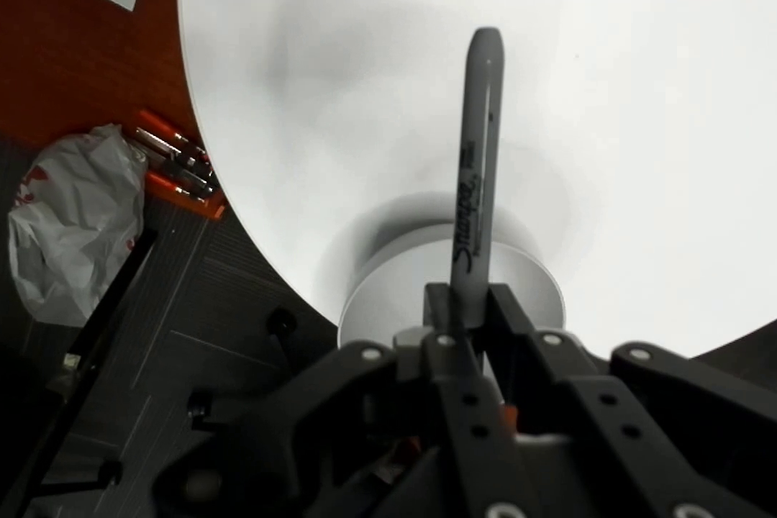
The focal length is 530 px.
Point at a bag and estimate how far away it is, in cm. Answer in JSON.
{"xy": [79, 230], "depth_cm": 93.6}
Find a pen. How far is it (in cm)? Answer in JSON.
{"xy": [478, 144], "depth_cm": 15.0}
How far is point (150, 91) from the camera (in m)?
1.068
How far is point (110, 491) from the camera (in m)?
1.719
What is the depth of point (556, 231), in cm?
42.9
